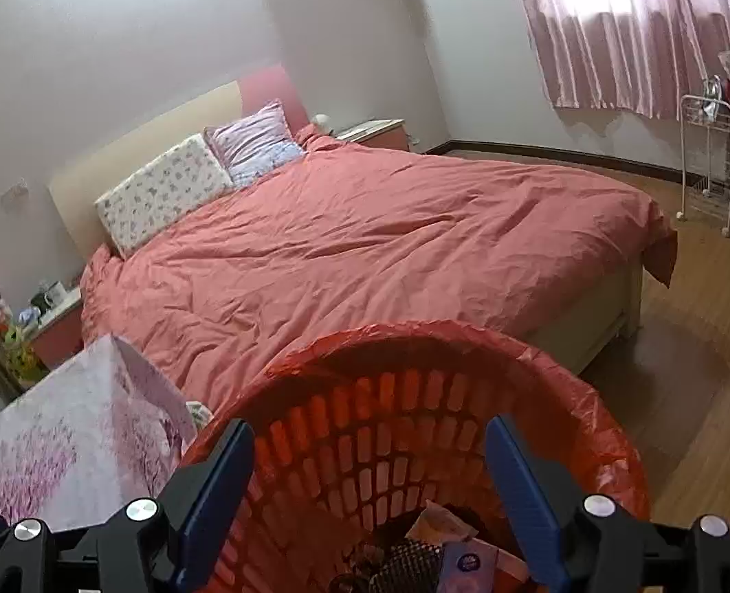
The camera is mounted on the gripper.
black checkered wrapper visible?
yes

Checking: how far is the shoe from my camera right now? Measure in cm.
I can't spot any shoe.

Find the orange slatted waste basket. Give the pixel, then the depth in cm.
(442,411), 32.2 centimetres

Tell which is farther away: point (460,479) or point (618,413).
point (618,413)

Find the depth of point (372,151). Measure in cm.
approximately 180.9 centimetres

